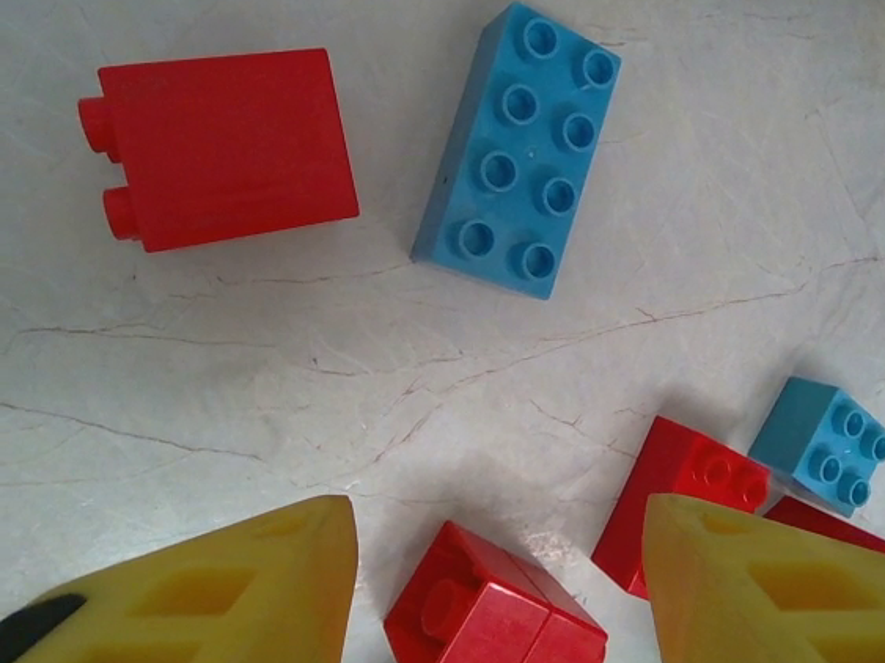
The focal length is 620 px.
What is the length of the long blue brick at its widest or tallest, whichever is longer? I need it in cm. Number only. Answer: 6.3
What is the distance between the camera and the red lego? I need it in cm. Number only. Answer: 13.6
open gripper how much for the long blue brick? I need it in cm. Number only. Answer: 3.4
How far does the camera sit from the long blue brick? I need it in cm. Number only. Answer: 14.4
